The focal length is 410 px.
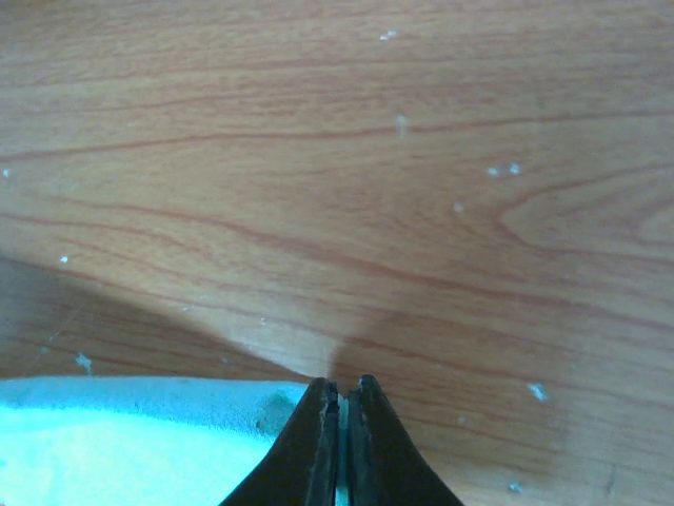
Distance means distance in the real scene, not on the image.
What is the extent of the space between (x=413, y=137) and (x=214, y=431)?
0.08 m

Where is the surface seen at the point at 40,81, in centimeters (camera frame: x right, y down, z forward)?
(-7.7, -4.4, 10.6)

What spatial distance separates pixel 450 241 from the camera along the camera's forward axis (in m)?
0.09

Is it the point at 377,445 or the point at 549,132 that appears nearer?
the point at 377,445

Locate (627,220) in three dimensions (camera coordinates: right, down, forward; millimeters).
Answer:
(58, -6, 82)

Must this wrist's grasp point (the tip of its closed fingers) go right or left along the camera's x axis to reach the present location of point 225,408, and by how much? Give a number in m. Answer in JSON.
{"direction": "left", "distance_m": 0.028}

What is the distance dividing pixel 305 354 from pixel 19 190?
90 millimetres

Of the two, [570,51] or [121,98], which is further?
[121,98]

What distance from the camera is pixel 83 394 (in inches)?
4.23

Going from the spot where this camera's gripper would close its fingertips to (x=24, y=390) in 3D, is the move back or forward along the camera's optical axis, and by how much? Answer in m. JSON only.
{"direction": "forward", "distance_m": 0.019}

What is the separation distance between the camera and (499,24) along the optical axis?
83mm

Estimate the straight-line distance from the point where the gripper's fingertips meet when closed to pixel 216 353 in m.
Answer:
0.03

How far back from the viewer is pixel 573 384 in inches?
3.44

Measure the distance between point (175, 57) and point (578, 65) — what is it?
0.09 meters

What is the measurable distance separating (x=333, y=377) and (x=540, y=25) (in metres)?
0.09

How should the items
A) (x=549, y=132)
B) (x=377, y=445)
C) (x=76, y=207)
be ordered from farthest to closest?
(x=76, y=207) > (x=549, y=132) > (x=377, y=445)

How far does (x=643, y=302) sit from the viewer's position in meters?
0.08

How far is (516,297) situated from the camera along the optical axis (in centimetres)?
8.8

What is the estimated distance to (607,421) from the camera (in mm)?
87

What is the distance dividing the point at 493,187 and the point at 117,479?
0.399 ft

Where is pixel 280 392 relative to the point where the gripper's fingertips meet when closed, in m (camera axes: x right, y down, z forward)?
(-0.015, 0.002, 0.005)

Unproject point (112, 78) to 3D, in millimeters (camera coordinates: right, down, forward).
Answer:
(-56, -43, 102)

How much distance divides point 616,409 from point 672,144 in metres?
0.06

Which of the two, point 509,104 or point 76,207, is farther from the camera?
point 76,207

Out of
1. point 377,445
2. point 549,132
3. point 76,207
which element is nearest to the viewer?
point 377,445

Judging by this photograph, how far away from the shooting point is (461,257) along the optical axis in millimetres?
89

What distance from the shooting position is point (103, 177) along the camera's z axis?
105 mm
